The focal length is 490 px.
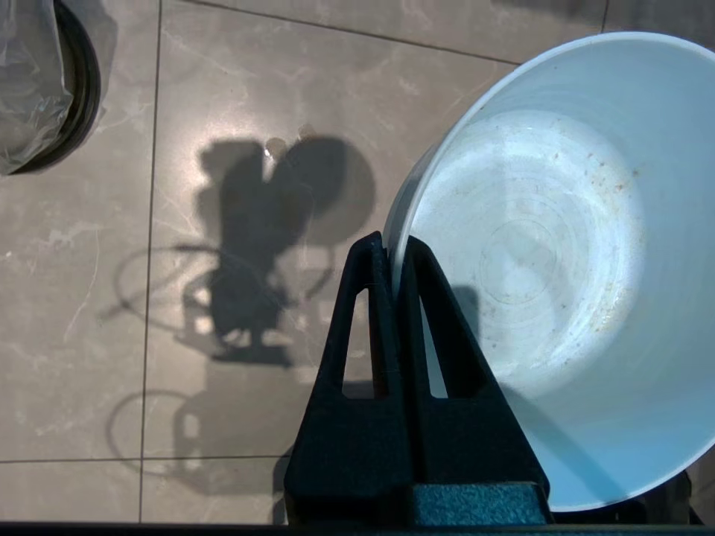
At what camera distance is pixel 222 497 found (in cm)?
69.9

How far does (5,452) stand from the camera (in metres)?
0.612

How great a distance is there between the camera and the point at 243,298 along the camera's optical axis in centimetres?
65.2

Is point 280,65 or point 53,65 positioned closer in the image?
point 53,65

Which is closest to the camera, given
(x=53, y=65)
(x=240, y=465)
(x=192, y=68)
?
(x=53, y=65)

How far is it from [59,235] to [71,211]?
0.108 ft

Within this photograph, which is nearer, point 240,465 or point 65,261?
point 65,261

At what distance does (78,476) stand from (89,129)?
0.459 metres

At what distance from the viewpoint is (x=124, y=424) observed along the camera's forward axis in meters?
0.643

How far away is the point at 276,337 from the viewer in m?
0.675

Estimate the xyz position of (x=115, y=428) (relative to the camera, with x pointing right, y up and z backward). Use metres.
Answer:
(-0.328, -0.218, -0.642)

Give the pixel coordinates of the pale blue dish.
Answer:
[600,261]

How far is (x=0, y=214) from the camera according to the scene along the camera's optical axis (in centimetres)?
55.6

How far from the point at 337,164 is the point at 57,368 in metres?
0.448

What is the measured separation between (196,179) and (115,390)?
0.987 ft

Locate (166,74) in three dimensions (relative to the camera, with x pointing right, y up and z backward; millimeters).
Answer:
(-228, 231, -572)

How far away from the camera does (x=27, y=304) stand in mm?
583

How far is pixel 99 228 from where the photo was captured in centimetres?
58.7
